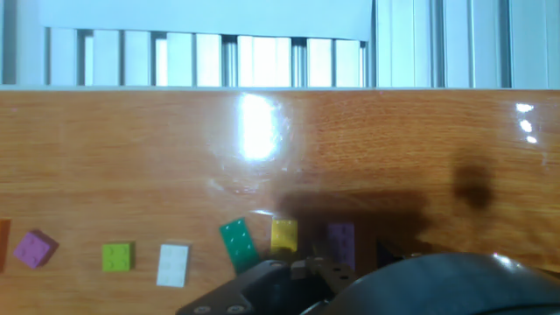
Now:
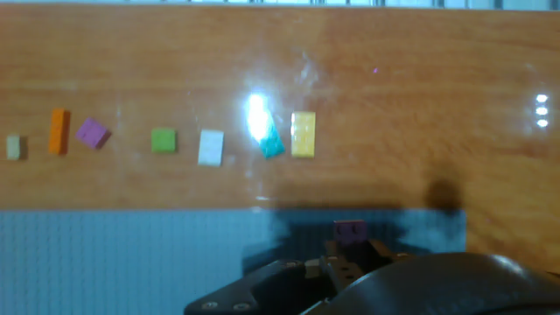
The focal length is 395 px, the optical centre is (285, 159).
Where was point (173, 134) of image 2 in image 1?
[128, 248]
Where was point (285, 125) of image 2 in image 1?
[262, 234]
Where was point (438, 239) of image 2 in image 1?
out of view
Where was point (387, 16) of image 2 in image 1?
[379, 99]
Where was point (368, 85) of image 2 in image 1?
[360, 180]
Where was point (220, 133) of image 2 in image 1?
[185, 246]
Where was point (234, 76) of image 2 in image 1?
[201, 174]
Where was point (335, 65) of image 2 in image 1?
[321, 157]
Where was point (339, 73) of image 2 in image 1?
[325, 168]
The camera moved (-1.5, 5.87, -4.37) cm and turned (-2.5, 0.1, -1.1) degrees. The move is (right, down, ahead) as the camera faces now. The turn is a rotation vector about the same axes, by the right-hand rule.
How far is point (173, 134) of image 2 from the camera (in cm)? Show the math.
Same point in image 1: (128, 248)
Lens distortion: small
Corrected for the turn = (128, 248) rotated by (2.5, -0.1, 1.1) degrees = (127, 227)
Shift in y = 227 - 134 = 93 px
Pixels from centre = 227 - 159 = 68 px
Depth = (focal length × move down - pixels from centre × move ahead) / shift = (395 × 5.87 - 68 × (-4.37)) / 93 = (2318.65 - (-297.16)) / 93 = 2615.81 / 93 = 28.1 cm
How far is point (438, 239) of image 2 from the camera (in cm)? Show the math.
Same point in image 1: out of view, so can't triangulate
Depth ≈ 29.8 cm
